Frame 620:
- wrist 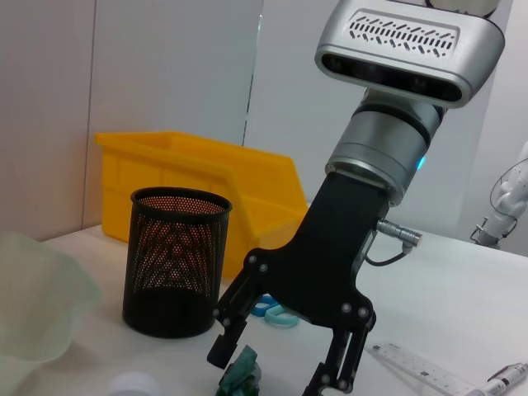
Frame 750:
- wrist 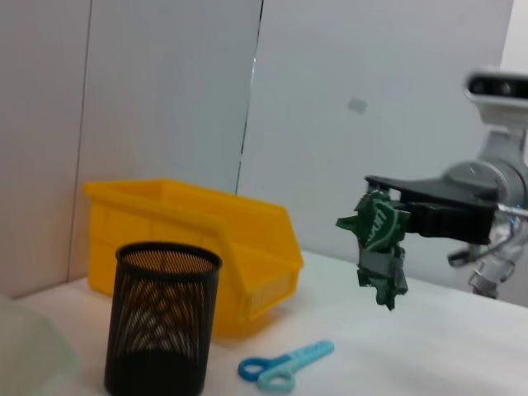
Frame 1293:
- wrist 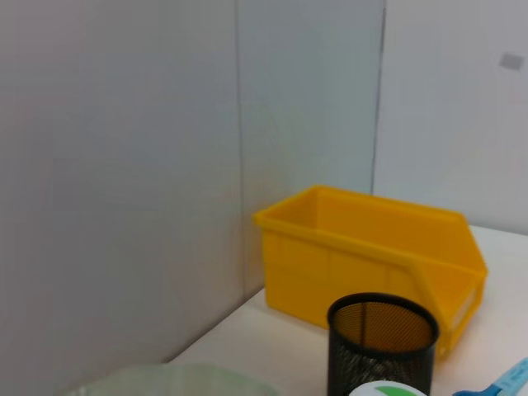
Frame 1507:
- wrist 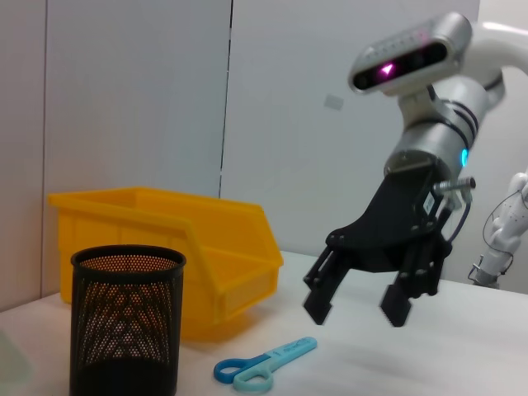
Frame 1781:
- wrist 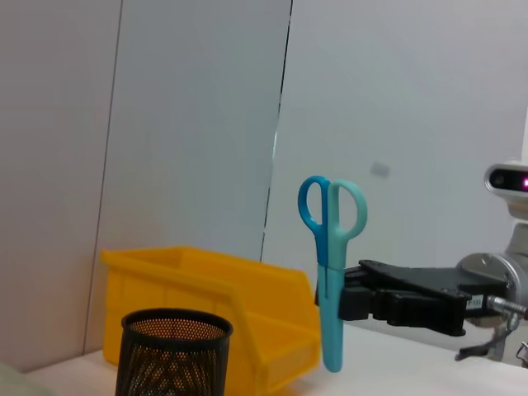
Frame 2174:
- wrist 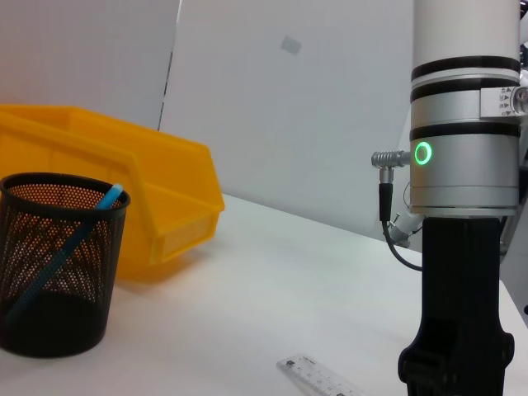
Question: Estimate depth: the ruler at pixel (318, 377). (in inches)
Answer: about 14.8 in

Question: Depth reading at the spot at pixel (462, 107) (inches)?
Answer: about 10.7 in

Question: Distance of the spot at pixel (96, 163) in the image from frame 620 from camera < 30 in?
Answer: yes

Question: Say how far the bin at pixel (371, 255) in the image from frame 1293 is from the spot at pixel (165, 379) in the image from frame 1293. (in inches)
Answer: about 8.5 in

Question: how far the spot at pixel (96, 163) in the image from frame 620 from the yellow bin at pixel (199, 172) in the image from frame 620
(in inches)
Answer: about 6.9 in

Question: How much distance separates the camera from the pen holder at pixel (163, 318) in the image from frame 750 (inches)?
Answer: about 14.4 in

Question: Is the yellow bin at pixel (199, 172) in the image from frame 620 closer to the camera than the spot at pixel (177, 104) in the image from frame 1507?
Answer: yes

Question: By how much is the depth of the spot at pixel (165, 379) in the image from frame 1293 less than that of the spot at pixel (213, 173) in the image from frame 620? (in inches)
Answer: 3.8 in

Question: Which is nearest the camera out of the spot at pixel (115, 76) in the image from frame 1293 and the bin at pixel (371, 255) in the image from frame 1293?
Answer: the spot at pixel (115, 76) in the image from frame 1293

